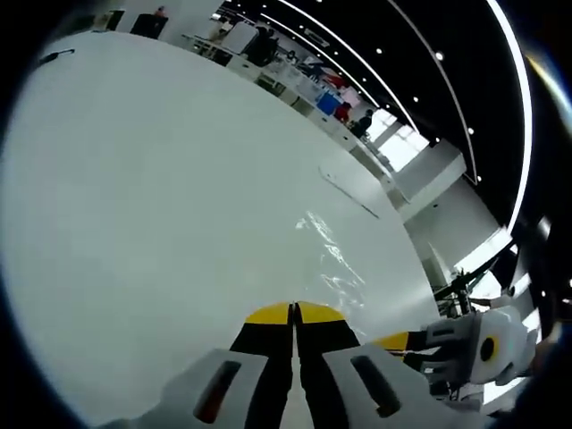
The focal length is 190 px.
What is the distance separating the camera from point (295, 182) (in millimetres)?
379

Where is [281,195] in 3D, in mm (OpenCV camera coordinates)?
(-15, -33, 318)

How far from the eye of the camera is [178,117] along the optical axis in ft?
0.836

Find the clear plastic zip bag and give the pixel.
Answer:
(326, 255)

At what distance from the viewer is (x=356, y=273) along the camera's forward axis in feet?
1.065

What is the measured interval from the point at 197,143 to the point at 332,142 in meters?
0.847

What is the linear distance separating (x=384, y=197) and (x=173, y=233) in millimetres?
1136

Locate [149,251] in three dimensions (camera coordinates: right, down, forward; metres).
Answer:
(-0.122, 0.032, 0.128)

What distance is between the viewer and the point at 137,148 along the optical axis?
0.550 feet

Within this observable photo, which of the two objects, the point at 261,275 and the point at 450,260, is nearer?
the point at 261,275

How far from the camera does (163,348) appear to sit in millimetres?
89

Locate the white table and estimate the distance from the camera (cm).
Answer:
(134, 206), 13.7 cm

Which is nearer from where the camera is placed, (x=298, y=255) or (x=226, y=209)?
(x=226, y=209)

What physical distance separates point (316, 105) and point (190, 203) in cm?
245.9

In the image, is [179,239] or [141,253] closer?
[141,253]

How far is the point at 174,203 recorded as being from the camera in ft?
0.569

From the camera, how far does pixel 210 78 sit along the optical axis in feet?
1.547

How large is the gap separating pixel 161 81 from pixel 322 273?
53.0cm

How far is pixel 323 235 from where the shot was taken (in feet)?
1.075
